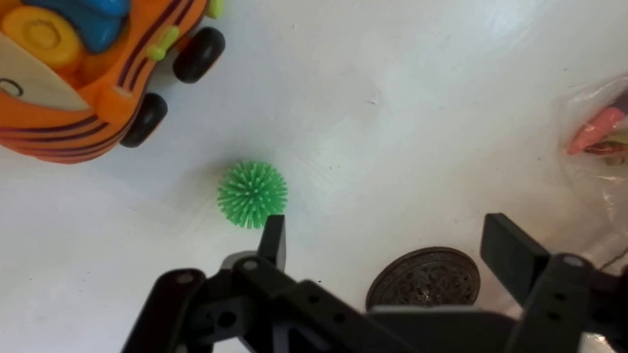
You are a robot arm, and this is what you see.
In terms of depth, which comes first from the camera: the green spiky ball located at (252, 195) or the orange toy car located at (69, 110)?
The orange toy car.

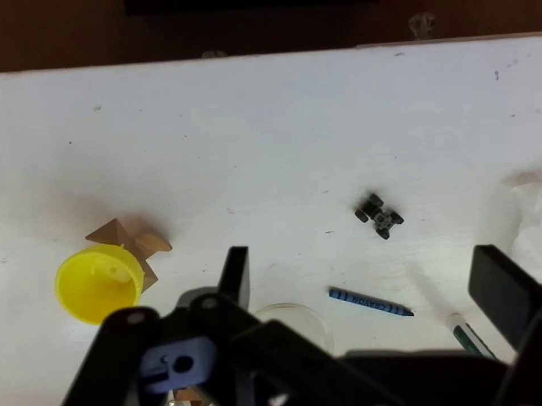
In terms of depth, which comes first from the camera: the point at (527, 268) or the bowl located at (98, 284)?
The bowl located at (98, 284).

